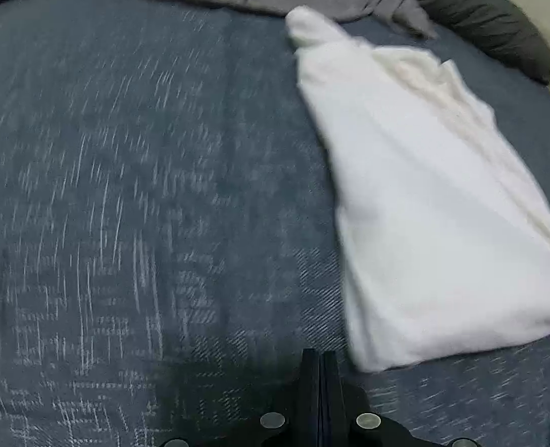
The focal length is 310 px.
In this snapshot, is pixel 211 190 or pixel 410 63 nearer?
pixel 211 190

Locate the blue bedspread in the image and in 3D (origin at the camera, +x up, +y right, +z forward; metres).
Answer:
[114,233], at (-0.002, -0.075, 0.130)

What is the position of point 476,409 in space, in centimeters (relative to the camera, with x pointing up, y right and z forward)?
(-10.4, 11.3, 12.5)

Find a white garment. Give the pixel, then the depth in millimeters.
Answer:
(428, 212), 159 millimeters

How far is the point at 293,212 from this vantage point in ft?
0.532

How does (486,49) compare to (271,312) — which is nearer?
(271,312)

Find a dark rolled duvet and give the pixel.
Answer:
(482, 16)

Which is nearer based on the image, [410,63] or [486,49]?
[410,63]

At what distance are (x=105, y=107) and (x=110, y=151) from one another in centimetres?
4.6

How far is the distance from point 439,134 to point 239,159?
158 mm

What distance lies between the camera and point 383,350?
117 mm

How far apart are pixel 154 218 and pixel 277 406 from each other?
10.0cm

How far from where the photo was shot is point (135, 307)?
0.115 metres

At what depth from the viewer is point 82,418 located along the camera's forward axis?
0.281ft

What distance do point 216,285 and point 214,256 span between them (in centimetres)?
1.4

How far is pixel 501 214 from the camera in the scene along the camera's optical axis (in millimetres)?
178

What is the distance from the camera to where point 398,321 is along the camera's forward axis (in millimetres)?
120

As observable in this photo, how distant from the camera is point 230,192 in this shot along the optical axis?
6.25 inches

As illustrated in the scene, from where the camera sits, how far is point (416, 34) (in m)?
0.477

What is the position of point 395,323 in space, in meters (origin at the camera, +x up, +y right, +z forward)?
(-0.042, 0.051, 0.119)
